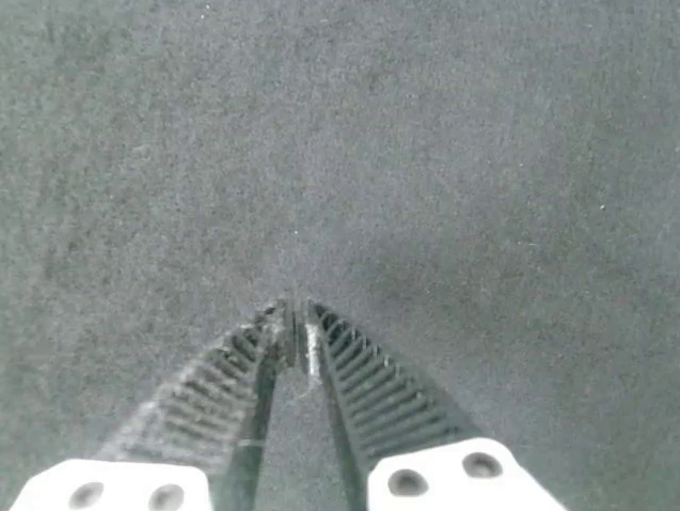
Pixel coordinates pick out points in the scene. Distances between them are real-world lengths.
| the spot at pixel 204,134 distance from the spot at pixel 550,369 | 0.153 m |
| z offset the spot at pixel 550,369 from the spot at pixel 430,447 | 0.103 m |
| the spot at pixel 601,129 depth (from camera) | 0.180 m |
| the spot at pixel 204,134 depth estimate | 0.162 m |
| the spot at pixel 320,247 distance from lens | 0.170 m |
